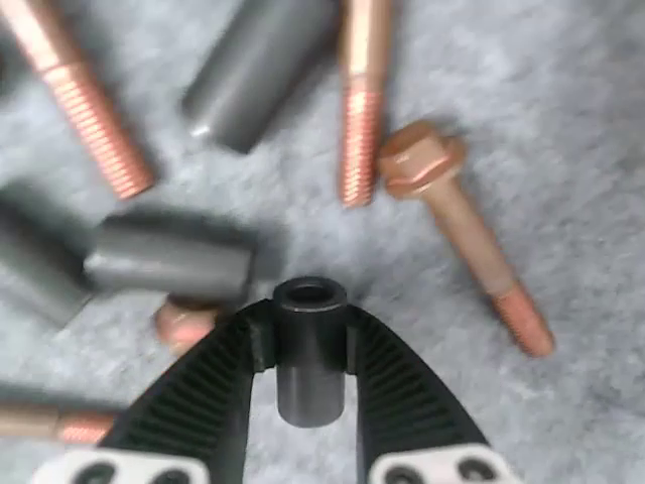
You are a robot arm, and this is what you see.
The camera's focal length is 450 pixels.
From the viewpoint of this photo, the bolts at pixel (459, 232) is 0.108 metres away.
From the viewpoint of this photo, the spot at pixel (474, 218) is 0.107 metres away.
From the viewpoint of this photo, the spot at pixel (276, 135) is 0.108 metres away.
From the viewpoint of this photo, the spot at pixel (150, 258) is 0.102 metres away.
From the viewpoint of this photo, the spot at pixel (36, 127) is 0.104 metres away.
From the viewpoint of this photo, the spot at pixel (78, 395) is 0.135 metres away.
